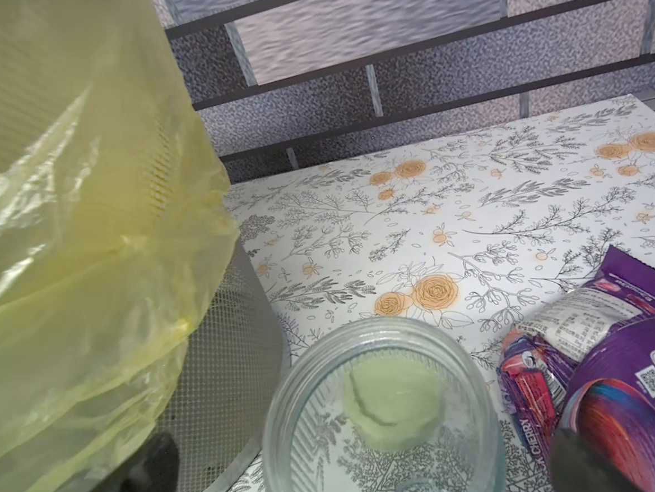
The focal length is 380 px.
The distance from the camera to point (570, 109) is 0.476 metres.
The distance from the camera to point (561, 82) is 0.506 metres.
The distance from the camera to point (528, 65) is 0.500 metres.
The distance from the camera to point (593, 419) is 0.185 metres.
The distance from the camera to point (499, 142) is 0.470 metres.
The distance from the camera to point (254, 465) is 0.269 metres.
